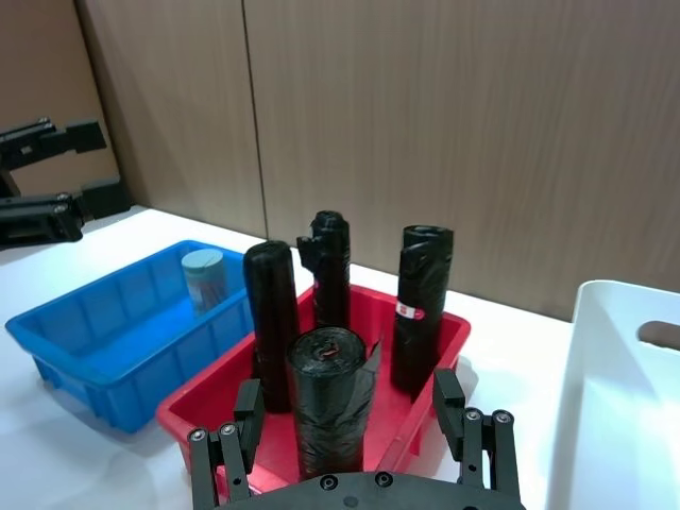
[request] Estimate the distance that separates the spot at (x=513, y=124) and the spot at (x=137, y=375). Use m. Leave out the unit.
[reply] 0.460
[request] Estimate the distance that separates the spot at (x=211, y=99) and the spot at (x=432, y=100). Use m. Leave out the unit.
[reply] 0.376
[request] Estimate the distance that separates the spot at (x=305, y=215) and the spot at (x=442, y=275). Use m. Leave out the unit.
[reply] 0.356
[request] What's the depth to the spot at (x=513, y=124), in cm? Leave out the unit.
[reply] 46.6
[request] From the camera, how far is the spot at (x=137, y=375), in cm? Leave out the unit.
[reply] 36.3
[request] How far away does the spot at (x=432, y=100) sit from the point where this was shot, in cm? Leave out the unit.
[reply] 50.2
